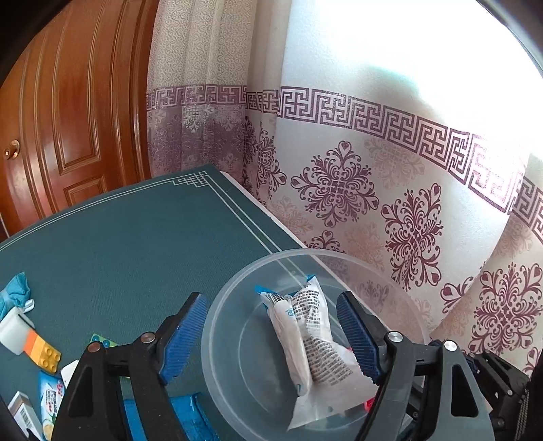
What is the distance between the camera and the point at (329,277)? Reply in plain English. Seen from the camera, the point at (329,277) lies at a depth of 25.8 centimeters.
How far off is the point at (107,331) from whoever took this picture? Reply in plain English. By my estimate, the point at (107,331) is 15.6 centimeters from the camera.
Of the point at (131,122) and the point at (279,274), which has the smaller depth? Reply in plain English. From the camera's viewpoint, the closer of the point at (131,122) and the point at (279,274) is the point at (279,274).
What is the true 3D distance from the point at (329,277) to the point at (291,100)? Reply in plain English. A string stretched from the point at (329,277) to the point at (291,100) would measure 24.4 centimeters.
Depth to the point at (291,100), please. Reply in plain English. In camera coordinates, the point at (291,100) has a depth of 24.0 centimeters.
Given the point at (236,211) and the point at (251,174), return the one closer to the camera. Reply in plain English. Of the point at (251,174) and the point at (236,211), the one nearer the lens is the point at (236,211).
